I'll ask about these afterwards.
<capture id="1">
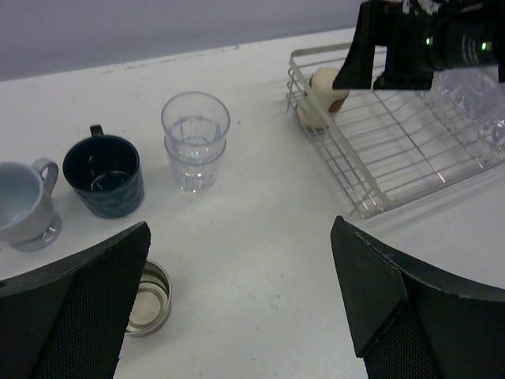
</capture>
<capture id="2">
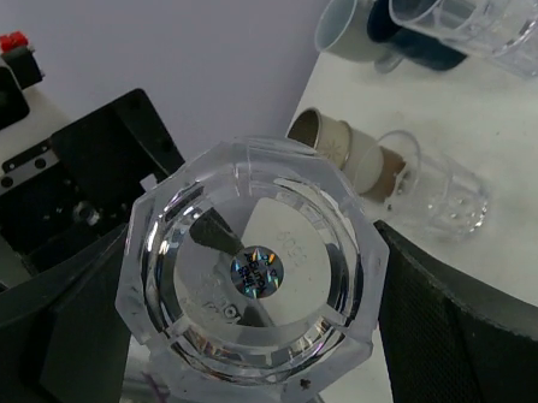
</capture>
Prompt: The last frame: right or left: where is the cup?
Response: right

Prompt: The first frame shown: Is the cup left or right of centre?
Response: left

